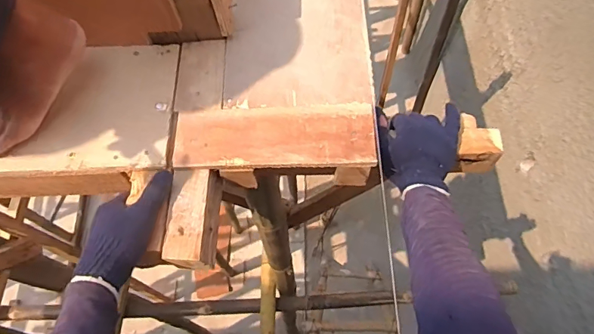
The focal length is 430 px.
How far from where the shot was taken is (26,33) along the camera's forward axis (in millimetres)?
487

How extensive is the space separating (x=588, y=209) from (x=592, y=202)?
41 millimetres

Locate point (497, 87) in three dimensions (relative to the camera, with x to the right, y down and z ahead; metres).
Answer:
(1.174, -0.466, 2.530)

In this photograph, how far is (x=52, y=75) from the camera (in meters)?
0.536

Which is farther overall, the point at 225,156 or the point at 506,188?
the point at 506,188

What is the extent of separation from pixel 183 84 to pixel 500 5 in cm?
249.2

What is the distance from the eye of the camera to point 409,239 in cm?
55.0

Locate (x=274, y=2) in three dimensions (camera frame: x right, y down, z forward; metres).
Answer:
(-0.034, -0.250, 0.658)

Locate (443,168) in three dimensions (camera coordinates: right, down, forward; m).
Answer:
(0.210, 0.003, 0.617)

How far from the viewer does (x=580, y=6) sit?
5.793 ft

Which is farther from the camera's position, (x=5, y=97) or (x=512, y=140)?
(x=512, y=140)

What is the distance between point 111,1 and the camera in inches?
22.65

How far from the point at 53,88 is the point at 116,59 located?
109 mm

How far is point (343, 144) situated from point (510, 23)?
2269 mm

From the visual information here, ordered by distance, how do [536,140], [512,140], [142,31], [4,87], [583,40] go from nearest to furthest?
[4,87] → [142,31] → [583,40] → [536,140] → [512,140]

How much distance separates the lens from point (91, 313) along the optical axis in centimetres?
43.0

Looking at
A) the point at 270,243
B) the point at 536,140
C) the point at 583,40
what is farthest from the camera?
the point at 536,140

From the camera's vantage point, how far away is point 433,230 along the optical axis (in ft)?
1.687

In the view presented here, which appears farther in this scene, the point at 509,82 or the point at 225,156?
the point at 509,82

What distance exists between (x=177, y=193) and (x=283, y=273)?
0.918 m

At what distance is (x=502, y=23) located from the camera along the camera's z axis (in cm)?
241.2

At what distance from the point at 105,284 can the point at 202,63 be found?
12.71 inches

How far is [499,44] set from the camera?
2.483 metres
